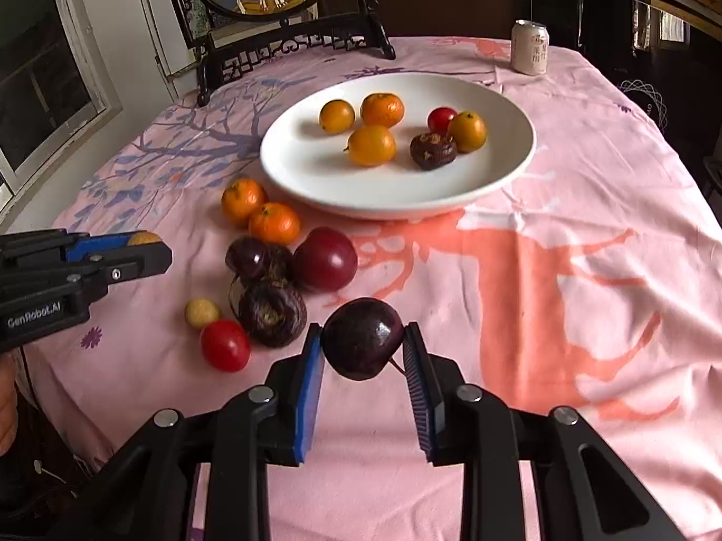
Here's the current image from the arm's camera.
(1) If the photo were rotated 180 degrees, which side of the drink can at (530,38) would the plum at (363,334) be on, left or right?
Solution: right
(2) A point one quarter of the way from the red cherry tomato at (225,345) toward the drink can at (530,38) lies on which side of the red cherry tomato at (225,345), right or left?
Solution: right
(3) Seen from in front of a backlit sign showing this photo, does the red cherry tomato at (225,345) appear to the right or left of the plum at (363,334)?
Solution: left
(4) In a depth map coloured red for near and blue for far, would the drink can at (530,38) be bluer than the plum at (363,334)?
Solution: yes
(5) Which would you need a smaller bag to carry, the drink can at (530,38) or the plum at (363,334)?
Solution: the plum
